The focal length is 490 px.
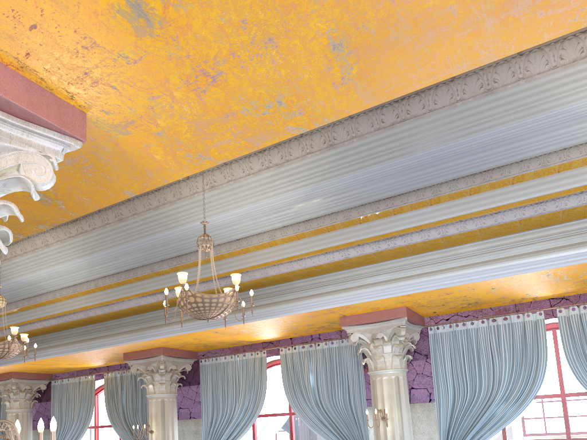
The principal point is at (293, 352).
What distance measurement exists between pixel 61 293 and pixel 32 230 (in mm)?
5413

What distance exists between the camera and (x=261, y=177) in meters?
6.04

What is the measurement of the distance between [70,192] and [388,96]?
207 centimetres

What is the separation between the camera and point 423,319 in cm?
801

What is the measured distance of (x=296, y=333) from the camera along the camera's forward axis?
8.80 meters

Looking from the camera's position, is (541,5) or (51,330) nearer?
(541,5)

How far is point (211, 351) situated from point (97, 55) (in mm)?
8271

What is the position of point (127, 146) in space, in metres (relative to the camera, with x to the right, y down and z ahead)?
(-0.91, -1.13, 2.69)

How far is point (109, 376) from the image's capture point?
37.5ft

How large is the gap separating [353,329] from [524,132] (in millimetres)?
3523

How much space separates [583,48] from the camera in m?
4.35

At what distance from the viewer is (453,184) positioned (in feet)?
18.0

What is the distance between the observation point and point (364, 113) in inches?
207

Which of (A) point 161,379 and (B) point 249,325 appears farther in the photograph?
(A) point 161,379

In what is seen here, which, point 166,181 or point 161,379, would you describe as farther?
point 161,379

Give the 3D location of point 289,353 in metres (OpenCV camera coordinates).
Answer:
(-0.07, 0.03, 9.14)

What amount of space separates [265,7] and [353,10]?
34 centimetres

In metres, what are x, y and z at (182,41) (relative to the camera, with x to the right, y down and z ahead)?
(-0.45, -1.26, 1.98)

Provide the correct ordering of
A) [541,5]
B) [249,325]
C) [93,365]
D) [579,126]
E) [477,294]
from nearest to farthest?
[541,5] < [579,126] < [477,294] < [249,325] < [93,365]

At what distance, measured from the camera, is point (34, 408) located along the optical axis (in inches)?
506

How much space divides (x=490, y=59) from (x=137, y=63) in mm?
1553

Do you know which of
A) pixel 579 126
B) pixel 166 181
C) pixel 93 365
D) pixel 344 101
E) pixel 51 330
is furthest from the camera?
pixel 93 365

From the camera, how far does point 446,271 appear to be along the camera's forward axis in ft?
20.1
